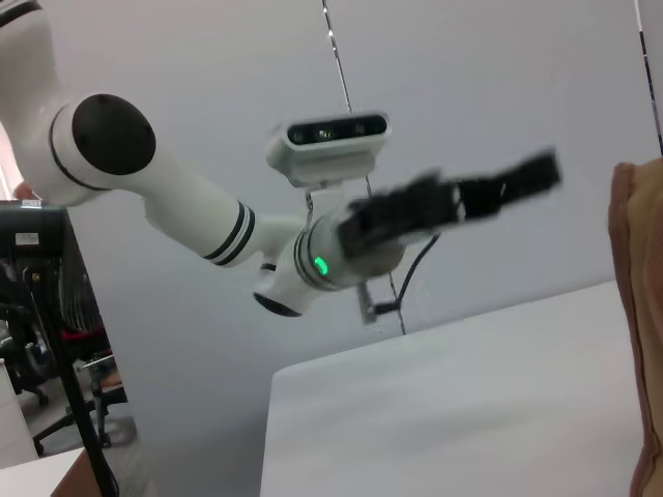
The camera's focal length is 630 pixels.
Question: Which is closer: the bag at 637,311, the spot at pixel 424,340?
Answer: The bag at 637,311 is in front.

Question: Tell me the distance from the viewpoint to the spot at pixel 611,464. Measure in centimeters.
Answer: That's 44.6 cm.

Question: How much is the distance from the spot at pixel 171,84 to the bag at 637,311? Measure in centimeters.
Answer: Around 66.4 cm.

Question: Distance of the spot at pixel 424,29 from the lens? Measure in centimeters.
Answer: 82.6 cm or so.

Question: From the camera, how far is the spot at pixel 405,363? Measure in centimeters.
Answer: 74.3 cm, roughly.

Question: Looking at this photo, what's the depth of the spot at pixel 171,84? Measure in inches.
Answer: Estimated at 31.9 in.

